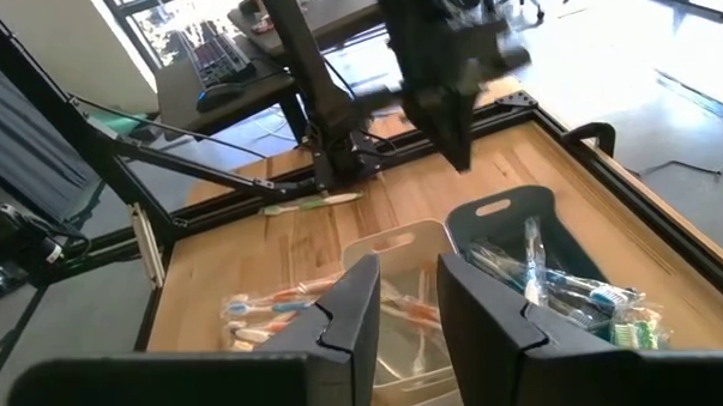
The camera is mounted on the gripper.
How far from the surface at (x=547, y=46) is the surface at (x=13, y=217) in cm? Approx. 292 centimetres
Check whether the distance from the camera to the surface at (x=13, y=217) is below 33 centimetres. Nope
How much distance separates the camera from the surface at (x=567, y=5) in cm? Approx. 298 centimetres
